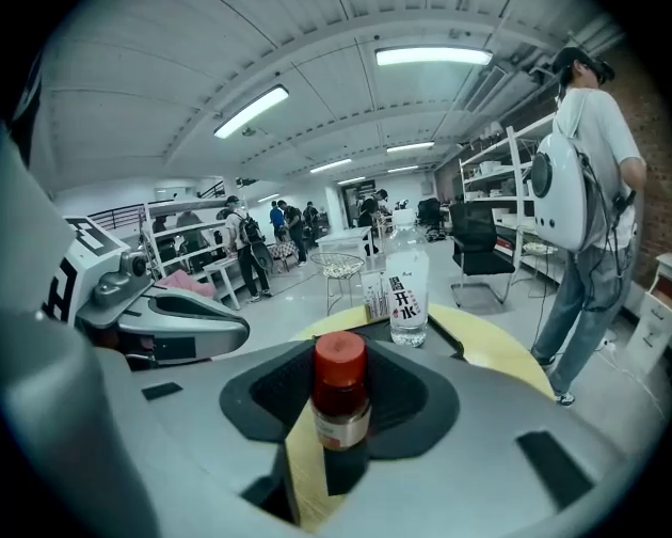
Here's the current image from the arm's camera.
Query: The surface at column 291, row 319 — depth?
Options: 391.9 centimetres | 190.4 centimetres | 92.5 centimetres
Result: 190.4 centimetres
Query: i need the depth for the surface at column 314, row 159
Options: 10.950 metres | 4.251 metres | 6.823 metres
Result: 4.251 metres
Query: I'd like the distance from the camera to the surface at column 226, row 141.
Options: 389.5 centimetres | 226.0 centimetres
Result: 226.0 centimetres
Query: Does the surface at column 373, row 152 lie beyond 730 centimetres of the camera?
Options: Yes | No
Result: No
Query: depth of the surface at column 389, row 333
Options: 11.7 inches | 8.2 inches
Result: 11.7 inches
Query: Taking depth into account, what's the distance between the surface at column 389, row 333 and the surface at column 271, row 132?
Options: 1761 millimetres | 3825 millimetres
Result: 3825 millimetres
